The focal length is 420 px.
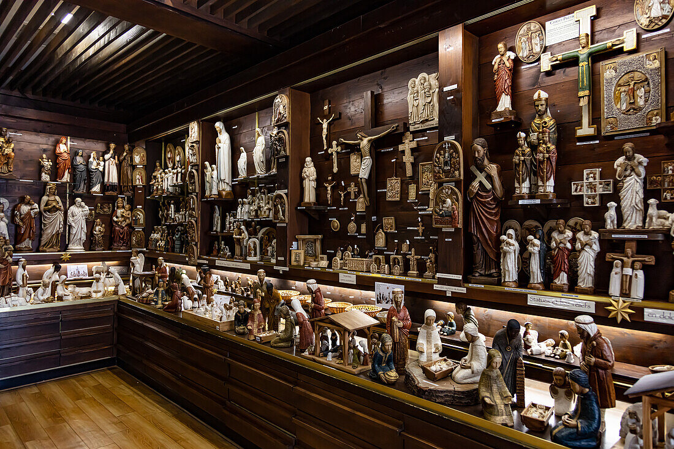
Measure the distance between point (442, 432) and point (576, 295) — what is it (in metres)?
1.27

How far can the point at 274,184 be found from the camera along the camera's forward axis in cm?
563

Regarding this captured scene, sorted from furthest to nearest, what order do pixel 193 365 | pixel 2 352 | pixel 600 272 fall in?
pixel 2 352, pixel 193 365, pixel 600 272

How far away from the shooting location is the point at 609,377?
2109 mm

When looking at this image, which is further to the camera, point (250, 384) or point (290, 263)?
point (290, 263)

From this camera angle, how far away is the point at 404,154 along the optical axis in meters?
4.10

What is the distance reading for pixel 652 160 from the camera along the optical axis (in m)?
2.69

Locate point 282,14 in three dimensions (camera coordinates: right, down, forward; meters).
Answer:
(-0.55, -2.13, 4.30)

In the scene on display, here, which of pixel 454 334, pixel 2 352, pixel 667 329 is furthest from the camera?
pixel 2 352

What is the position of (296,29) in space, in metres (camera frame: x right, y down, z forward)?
(-0.44, -2.12, 4.61)

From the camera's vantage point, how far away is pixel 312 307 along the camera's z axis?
11.7ft

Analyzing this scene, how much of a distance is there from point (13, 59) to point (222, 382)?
5157 millimetres

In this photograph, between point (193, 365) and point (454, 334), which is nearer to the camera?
point (454, 334)

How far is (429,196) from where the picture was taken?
394 centimetres

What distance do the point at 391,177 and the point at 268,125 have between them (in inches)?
88.5

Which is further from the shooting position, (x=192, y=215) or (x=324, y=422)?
(x=192, y=215)

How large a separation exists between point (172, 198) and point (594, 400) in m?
7.23

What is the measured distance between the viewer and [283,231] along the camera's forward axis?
4945mm

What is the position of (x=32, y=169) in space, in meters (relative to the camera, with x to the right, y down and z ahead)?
(-5.31, -0.95, 7.38)

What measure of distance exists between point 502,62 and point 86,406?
5.68m

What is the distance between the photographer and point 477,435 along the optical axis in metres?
2.16

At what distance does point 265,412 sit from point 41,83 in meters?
6.33

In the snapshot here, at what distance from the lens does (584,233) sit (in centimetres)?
281
